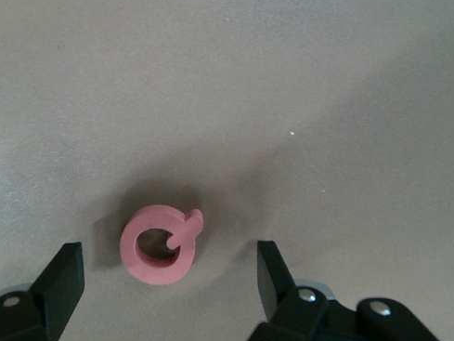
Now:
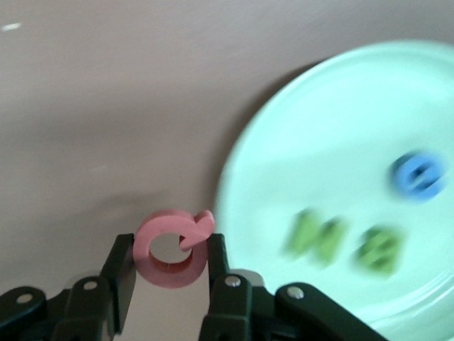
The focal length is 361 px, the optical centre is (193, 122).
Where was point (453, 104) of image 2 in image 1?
out of view
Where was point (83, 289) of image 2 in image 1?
on the gripper
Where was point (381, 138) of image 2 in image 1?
out of view
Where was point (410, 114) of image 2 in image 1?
out of view
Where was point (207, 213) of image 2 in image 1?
moved
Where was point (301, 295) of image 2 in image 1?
on the gripper
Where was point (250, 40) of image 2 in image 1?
out of view
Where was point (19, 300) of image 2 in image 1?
on the gripper
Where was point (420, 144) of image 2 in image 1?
out of view
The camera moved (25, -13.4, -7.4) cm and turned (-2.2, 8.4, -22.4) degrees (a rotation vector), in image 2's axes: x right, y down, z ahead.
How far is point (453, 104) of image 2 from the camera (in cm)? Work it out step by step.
Same point in image 1: out of view, so can't triangulate
Estimated depth ≈ 21.8 cm
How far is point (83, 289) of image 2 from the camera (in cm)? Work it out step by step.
Same point in image 1: it moves with the camera, so can't triangulate
Estimated depth ≈ 11.4 cm
